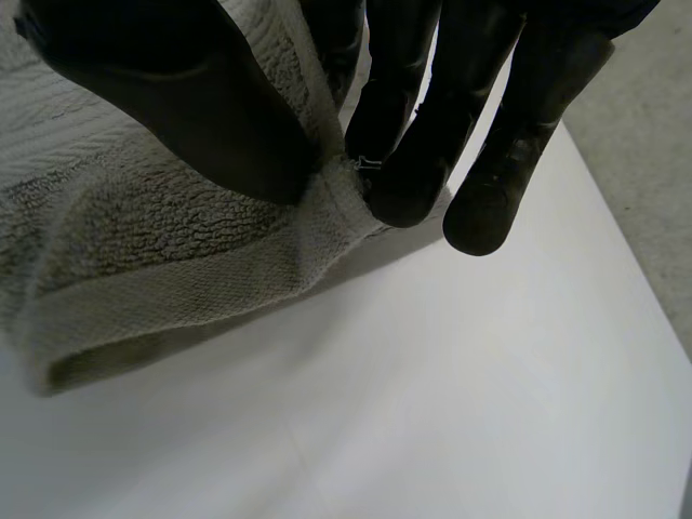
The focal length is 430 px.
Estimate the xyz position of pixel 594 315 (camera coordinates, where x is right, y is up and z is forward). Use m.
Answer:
(0.241, -0.057, 0.405)

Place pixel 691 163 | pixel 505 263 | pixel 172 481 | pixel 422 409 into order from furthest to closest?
pixel 691 163 → pixel 505 263 → pixel 422 409 → pixel 172 481

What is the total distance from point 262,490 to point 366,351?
86 mm

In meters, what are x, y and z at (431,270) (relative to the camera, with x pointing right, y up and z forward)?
(0.059, -0.010, 0.283)

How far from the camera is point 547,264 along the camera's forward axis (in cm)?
39.1

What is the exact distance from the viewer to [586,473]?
312 millimetres

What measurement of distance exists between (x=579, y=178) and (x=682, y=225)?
0.424 feet

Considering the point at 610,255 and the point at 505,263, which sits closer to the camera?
the point at 505,263

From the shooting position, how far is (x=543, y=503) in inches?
10.76

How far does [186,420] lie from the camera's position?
17.2 cm

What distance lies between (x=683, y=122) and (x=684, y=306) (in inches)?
8.75

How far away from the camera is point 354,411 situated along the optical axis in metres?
0.217

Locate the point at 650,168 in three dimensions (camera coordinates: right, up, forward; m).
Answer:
(0.372, 0.106, 0.510)

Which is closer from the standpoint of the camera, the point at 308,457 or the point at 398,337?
the point at 308,457

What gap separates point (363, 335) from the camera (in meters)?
0.236

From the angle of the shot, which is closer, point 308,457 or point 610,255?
point 308,457

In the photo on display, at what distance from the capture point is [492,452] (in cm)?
26.1

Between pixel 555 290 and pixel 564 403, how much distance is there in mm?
100

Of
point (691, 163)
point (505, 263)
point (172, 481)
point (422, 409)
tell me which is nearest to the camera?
point (172, 481)

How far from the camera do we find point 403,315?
0.257 meters

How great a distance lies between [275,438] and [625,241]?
538 millimetres

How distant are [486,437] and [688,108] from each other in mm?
457

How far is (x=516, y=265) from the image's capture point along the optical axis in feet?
1.170
